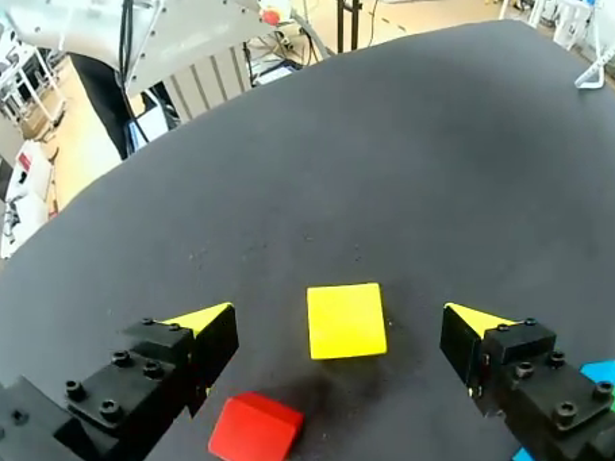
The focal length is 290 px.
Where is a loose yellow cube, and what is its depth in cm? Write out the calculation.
Pixel: (346, 319)
Edge pixels: (308, 324), (384, 318)
Apparent span = √((384 − 308)² + (324 − 318)²) = 76 px
True span ≈ 2.9 cm
Depth = focal length × true span ÷ apparent span = 290 × 2.9 ÷ 76 = 11.1 cm
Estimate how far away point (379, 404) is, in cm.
11.1
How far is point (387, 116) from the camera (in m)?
0.209
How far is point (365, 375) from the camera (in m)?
0.119
